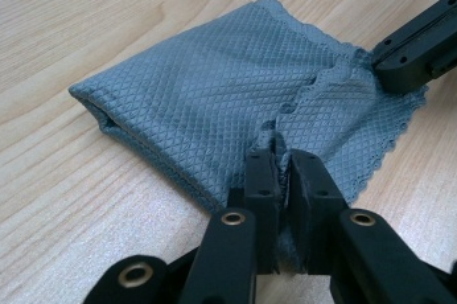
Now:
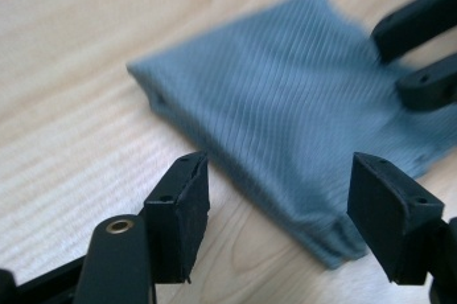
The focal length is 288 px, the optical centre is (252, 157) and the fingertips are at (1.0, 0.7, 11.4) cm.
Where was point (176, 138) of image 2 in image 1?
[130, 158]
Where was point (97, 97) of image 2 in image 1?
[44, 125]
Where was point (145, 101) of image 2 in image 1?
[95, 122]
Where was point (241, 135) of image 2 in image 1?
[194, 145]
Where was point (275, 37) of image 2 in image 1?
[228, 41]
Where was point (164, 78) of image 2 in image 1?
[108, 96]
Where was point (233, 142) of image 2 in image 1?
[185, 153]
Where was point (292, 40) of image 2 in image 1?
[247, 41]
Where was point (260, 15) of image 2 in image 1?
[212, 21]
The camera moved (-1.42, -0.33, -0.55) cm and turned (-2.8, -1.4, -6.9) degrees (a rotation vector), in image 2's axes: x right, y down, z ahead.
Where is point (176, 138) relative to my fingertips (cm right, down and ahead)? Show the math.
Same point in image 1: (130, 158)
Lens distortion: small
Without the rotation = (130, 158) rotated by (2.8, 1.4, 6.9) degrees = (140, 130)
Parallax in x = 140 - 176 = -36 px
Pixels from centre = 140 - 252 = -112 px
Depth = (focal length * move right - pixels from centre * move ahead) / parallax = (288 * (-1.42) - (-112) * (-0.55)) / (-36) = (-408.96 - 61.6) / (-36) = -470.56 / (-36) = 13.1 cm
Right of the camera = (x - centre x) * depth / focal length = (176 - 252) * 13.1 / 288 = -3.5 cm
Down from the camera = (y - centre y) * depth / focal length = (138 - 157) * 13.1 / 288 = -0.9 cm
Offset = (right, down, depth) - fingertips = (-3.5, -0.9, 13.1) - (1.0, 0.7, 11.4) = (-4.5, -1.6, 1.7) cm
Between the fingers? no
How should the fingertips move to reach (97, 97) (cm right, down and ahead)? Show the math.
Same point in image 1: (44, 125)
Lens distortion: small
Without the rotation = (44, 125) rotated by (2.8, 1.4, 6.9) degrees = (59, 87)
Parallax in x = 59 - 97 = -38 px
Pixels from centre = 59 - 252 = -193 px
Depth = (focal length * move right - pixels from centre * move ahead) / parallax = (288 * (-1.42) - (-193) * (-0.55)) / (-38) = (-408.96 - 106.15) / (-38) = -515.11 / (-38) = 13.6 cm
Right of the camera = (x - centre x) * depth / focal length = (97 - 252) * 13.6 / 288 = -7.3 cm
Down from the camera = (y - centre y) * depth / focal length = (97 - 157) * 13.6 / 288 = -2.8 cm
Offset = (right, down, depth) - fingertips = (-7.3, -2.8, 13.6) - (1.0, 0.7, 11.4) = (-8.3, -3.5, 2.2) cm
Between the fingers? no
